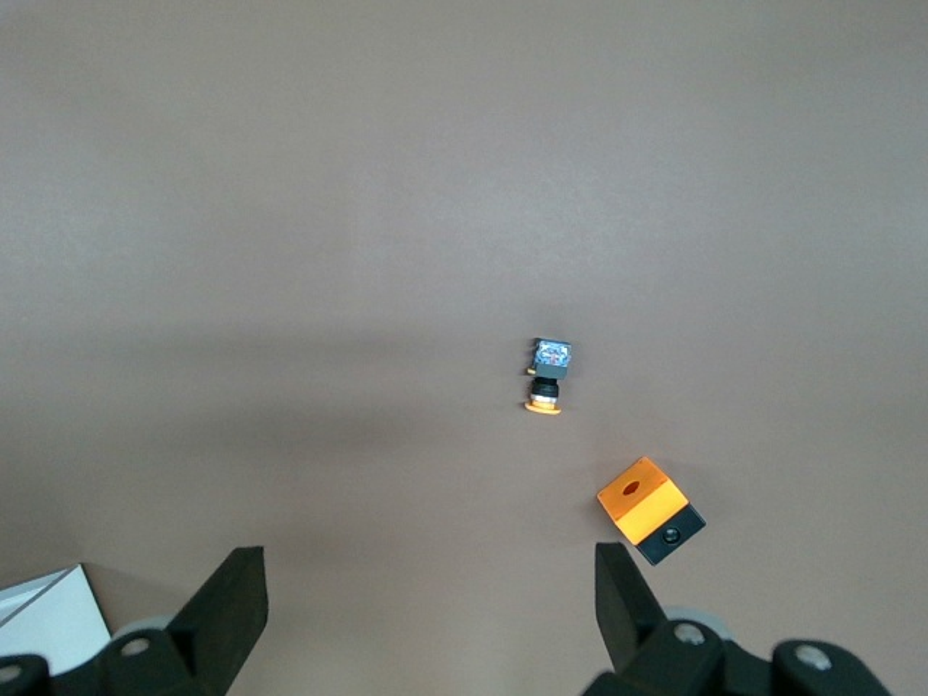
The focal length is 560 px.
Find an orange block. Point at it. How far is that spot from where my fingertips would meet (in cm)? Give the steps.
Where the fingertips would meet: at (430, 554), depth ≈ 16.4 cm
Orange block: at (643, 499), depth ≈ 56.9 cm
Ahead = object depth - fingertip depth = 56.9 - 16.4 = 40.5 cm
Right of the fingertips ≈ 18.9 cm
Down from the fingertips ≈ 9.2 cm
Total distance = √(ahead² + right² + down²) = √(40.5² + 18.9² + 9.2²) = 45.6 cm
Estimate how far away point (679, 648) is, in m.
0.101
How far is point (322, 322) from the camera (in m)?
0.599
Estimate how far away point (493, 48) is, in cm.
56.3
